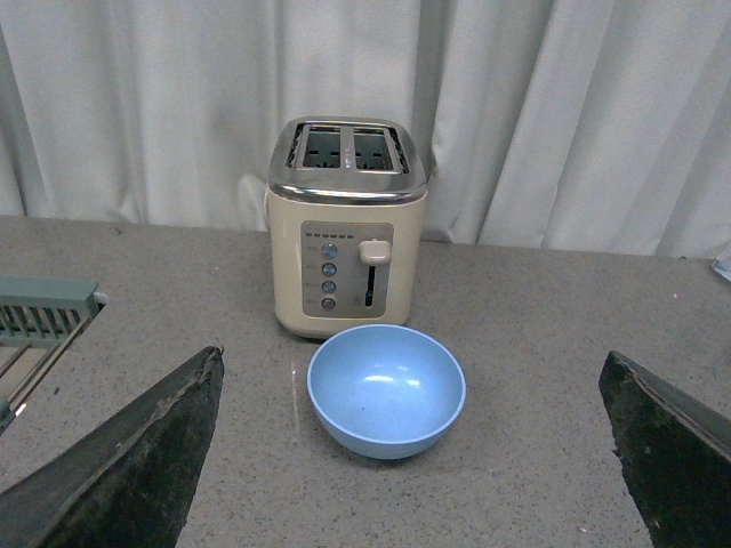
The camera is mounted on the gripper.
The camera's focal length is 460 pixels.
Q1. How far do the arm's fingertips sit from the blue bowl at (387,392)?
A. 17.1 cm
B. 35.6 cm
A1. B

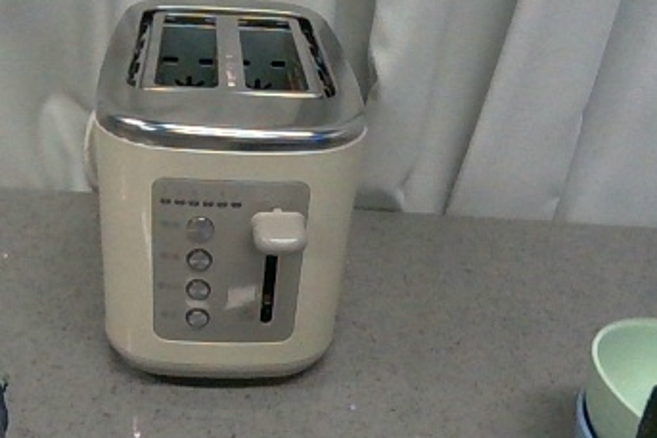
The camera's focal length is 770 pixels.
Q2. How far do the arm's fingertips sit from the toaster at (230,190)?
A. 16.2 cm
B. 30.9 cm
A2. B

